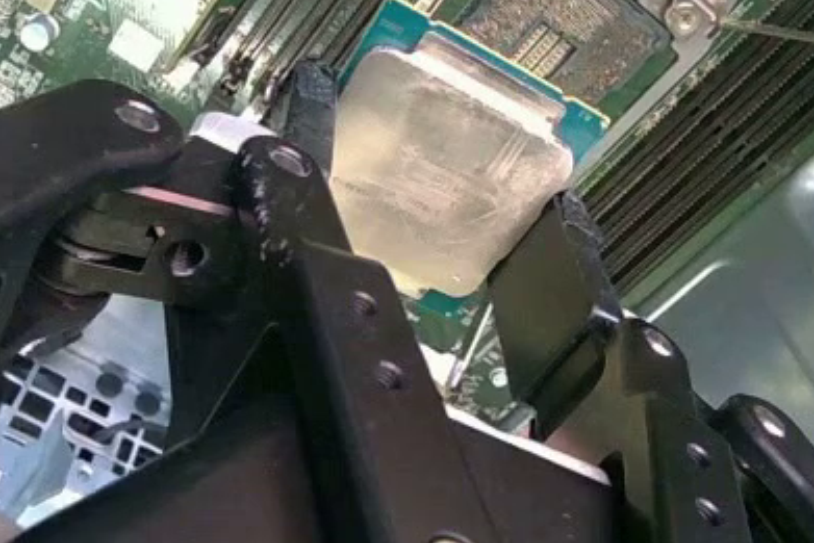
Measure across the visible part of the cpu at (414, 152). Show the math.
True span ≈ 4.1 cm
Endpoints: (336, 108), (533, 220)
Apparent span = √((533 - 336)² + (220 - 108)²) = 227 px
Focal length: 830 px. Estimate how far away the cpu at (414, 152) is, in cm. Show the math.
Distance = focal length · true span / apparent span = 830 · 4.1 / 227 = 15.0 cm
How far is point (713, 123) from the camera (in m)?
0.246
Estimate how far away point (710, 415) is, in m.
0.114
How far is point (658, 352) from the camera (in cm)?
11.7
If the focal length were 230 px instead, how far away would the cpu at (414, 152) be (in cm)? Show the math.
Distance = focal length · true span / apparent span = 230 · 4.1 / 227 = 4.2 cm
